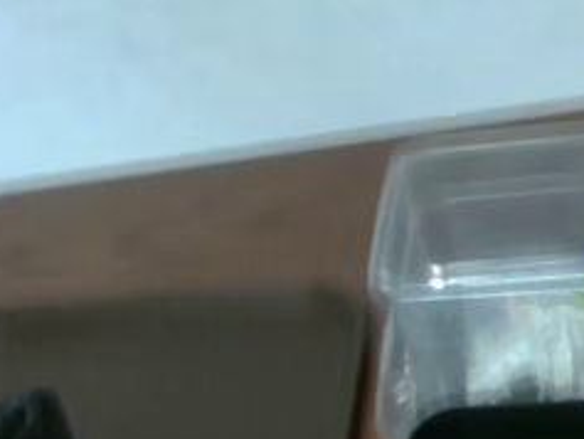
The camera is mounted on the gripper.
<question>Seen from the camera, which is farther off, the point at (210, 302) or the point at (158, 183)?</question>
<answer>point at (158, 183)</answer>
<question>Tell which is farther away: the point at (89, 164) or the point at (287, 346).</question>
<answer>point at (89, 164)</answer>
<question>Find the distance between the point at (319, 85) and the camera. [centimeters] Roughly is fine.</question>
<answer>67</answer>
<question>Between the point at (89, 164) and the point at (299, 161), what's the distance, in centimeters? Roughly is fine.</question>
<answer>19</answer>
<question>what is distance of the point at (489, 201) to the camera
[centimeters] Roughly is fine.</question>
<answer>45</answer>
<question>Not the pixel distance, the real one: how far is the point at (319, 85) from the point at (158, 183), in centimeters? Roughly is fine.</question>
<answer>16</answer>
